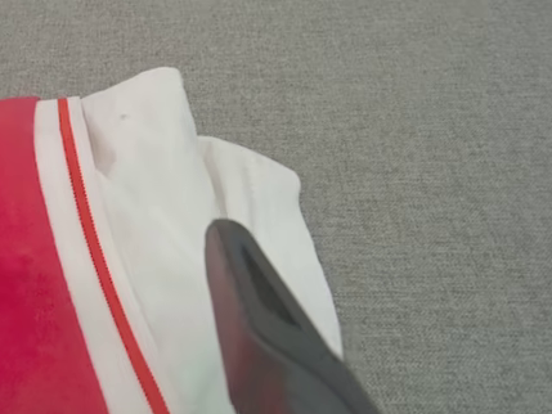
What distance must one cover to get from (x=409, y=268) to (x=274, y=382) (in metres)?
0.138

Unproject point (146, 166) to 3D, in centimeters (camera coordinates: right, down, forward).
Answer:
(-3.9, -1.2, 19.7)

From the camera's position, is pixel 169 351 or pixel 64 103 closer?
pixel 169 351

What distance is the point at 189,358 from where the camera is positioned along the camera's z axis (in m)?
0.177

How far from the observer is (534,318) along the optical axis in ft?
0.698

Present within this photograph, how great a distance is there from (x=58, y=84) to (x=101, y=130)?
5.6 cm

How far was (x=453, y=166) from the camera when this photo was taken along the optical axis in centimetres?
24.4

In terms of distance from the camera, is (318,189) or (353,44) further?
(353,44)

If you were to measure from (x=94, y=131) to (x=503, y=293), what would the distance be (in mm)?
129

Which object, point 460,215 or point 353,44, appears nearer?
point 460,215

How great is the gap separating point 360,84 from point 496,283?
3.48 inches

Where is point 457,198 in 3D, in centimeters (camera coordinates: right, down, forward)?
(5.6, -0.4, 23.5)

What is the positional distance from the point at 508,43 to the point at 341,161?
102 millimetres

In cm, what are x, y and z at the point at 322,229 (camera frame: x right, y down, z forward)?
(1.3, 0.7, 22.0)

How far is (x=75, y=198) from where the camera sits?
188 mm

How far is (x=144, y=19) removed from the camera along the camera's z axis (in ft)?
0.912

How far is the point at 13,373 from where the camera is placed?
0.159m

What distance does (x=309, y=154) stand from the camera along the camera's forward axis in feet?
0.782

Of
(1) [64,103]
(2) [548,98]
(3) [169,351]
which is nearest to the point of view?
(3) [169,351]

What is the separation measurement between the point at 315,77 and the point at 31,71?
115 millimetres

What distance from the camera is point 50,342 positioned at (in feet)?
0.546

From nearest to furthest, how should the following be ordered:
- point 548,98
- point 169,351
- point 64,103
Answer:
point 169,351 < point 64,103 < point 548,98

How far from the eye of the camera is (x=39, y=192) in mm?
187
